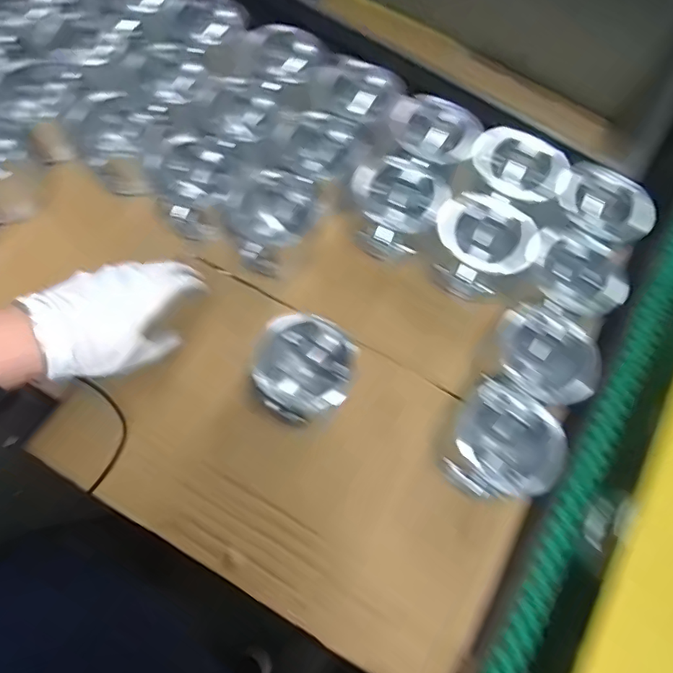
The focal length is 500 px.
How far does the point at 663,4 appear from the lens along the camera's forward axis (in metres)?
1.391

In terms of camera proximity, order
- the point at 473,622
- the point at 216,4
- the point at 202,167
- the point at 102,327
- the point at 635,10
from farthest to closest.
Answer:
the point at 635,10 > the point at 216,4 > the point at 202,167 > the point at 473,622 > the point at 102,327

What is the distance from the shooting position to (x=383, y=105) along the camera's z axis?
2.493 ft

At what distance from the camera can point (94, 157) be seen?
694 millimetres

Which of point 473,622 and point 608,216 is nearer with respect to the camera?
point 473,622

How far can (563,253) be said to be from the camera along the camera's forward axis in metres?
0.652

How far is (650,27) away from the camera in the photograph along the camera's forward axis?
1429 millimetres

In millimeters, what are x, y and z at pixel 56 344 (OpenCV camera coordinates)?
(-204, 6, 362)

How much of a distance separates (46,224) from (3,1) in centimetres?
35.9

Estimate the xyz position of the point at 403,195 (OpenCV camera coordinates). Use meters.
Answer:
(0.093, -0.196, 0.687)

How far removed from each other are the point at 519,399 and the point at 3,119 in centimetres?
73.8

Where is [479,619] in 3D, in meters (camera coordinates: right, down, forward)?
(0.162, 0.320, 0.562)

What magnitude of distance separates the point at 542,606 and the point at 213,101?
0.755 metres

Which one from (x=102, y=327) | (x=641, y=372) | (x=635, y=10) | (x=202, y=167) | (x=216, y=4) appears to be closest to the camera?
(x=102, y=327)

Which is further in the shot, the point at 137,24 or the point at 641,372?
the point at 137,24

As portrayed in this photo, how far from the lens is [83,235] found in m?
0.706

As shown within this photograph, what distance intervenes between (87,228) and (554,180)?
0.663m

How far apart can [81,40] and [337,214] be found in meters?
0.484

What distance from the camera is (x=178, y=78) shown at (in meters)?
0.751

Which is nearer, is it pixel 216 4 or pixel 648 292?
pixel 648 292

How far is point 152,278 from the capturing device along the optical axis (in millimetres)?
417

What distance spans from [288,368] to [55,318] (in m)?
0.283

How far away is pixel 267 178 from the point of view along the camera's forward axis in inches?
25.29
